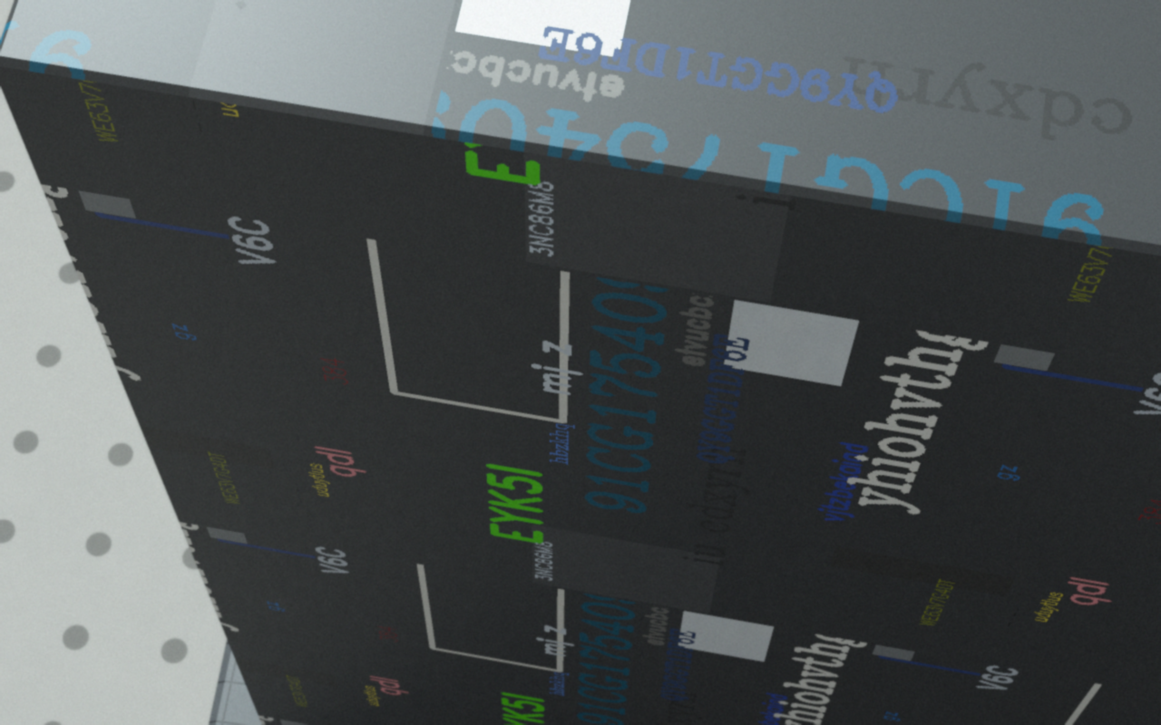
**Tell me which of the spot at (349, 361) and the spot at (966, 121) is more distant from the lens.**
The spot at (349, 361).

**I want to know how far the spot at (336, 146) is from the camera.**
9.3 inches.

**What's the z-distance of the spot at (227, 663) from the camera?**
19.6 inches.

